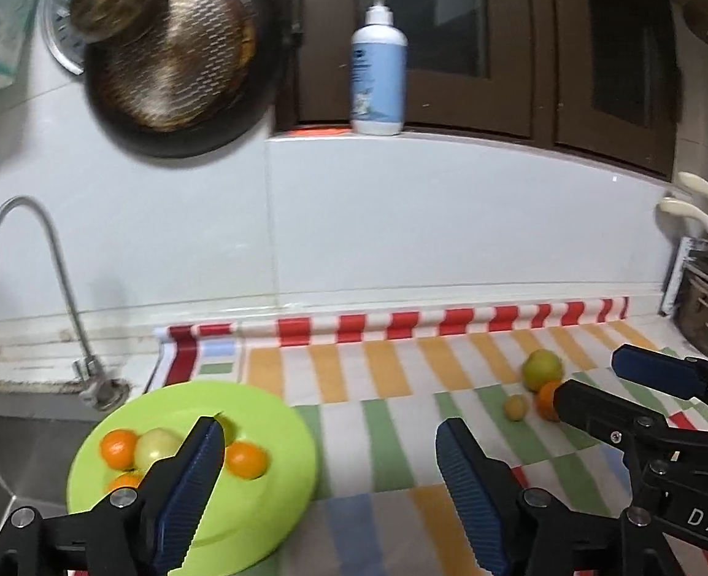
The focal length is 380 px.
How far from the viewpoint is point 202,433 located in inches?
3.78

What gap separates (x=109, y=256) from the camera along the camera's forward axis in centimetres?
39.1

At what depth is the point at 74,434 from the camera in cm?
31.2

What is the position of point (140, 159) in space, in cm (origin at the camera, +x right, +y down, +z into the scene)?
(-23.2, -14.8, 35.4)

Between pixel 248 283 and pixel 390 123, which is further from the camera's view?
pixel 248 283

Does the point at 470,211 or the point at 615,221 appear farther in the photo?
the point at 615,221

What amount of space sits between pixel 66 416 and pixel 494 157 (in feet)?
1.981

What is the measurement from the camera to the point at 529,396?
1.223 ft

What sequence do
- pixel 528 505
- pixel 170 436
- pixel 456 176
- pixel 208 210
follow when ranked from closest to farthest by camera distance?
pixel 528 505 < pixel 170 436 < pixel 208 210 < pixel 456 176

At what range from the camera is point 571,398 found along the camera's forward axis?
12.6 centimetres

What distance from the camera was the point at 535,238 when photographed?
0.478 meters

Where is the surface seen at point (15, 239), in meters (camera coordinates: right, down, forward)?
(-0.446, -0.081, 0.348)

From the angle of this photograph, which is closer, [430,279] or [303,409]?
[303,409]

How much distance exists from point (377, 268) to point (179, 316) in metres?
0.254

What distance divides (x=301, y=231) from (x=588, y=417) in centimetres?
36.0

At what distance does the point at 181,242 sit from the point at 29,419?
0.995 feet

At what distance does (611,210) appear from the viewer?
0.478 m

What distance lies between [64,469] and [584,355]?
2.127 ft

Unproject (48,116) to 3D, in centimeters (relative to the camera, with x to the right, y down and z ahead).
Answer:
(-34.9, -21.6, 30.0)

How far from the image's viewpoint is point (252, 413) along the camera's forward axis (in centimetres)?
32.7

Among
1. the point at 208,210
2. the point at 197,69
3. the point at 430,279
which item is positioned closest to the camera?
the point at 197,69

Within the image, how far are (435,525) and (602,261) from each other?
49.2cm

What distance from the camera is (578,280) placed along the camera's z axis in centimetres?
52.2
